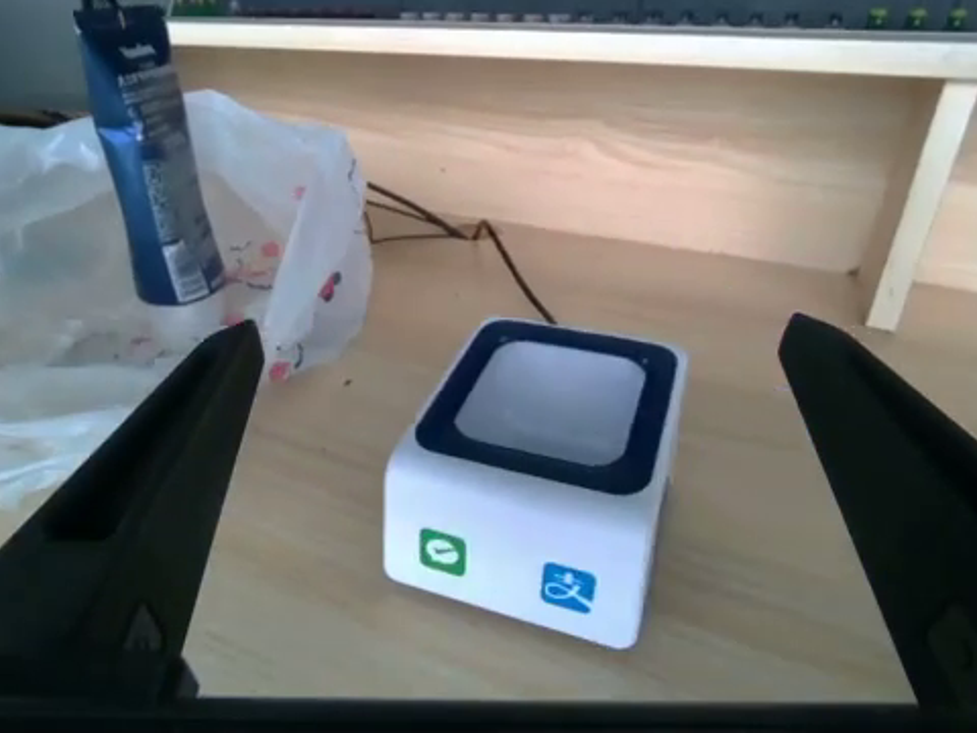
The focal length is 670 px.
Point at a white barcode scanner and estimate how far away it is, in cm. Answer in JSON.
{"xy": [538, 485], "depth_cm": 22.8}
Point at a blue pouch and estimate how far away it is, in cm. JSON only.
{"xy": [151, 153], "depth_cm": 39.1}
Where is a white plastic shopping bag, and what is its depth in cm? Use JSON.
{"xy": [13, 347], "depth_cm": 41.5}
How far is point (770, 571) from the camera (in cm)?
27.2
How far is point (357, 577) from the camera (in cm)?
27.0
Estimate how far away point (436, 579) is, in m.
0.243
